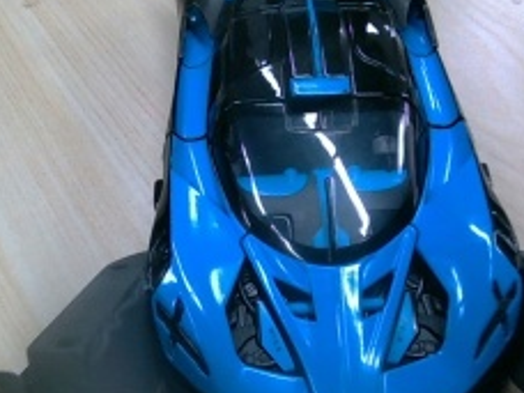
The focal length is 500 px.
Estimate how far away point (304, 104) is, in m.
0.09
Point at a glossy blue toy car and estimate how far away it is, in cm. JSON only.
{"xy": [334, 274], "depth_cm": 7.8}
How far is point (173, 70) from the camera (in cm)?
14.9
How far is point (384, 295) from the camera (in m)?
0.08
